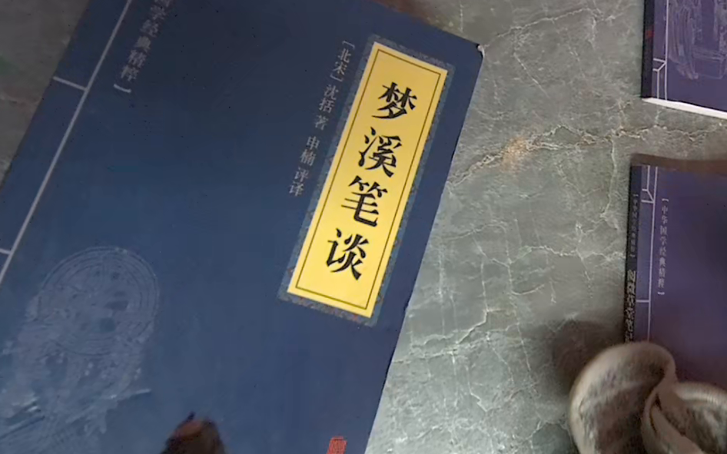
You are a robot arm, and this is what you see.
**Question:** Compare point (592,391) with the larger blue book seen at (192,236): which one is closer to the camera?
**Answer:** the larger blue book seen at (192,236)

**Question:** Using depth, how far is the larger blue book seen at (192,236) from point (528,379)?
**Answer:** around 0.161 metres

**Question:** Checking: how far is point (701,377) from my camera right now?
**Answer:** around 0.268 metres

